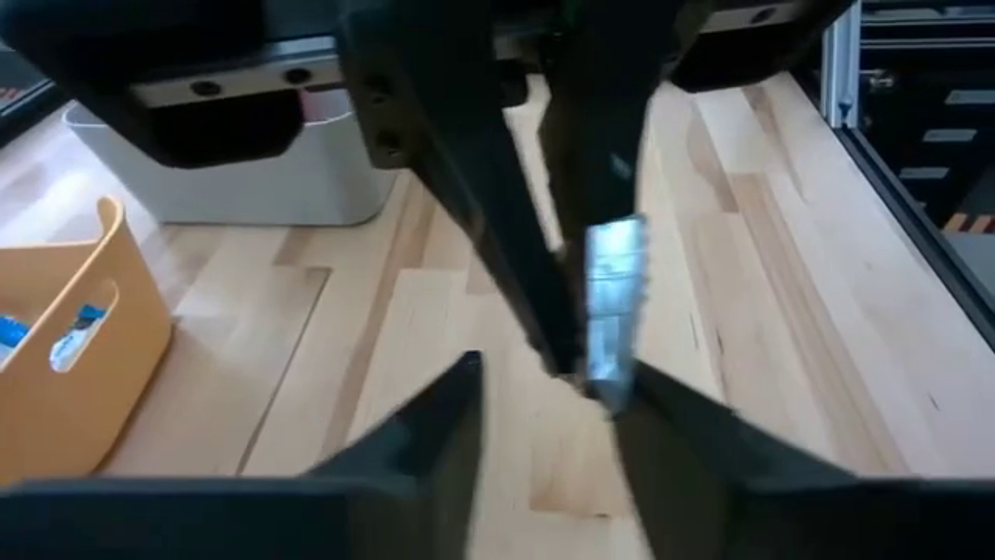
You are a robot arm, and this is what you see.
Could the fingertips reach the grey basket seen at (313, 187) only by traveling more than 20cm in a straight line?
Yep
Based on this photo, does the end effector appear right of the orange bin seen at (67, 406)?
Yep
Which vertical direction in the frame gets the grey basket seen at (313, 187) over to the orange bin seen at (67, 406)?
Down
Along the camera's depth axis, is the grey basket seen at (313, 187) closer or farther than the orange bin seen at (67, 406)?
Farther
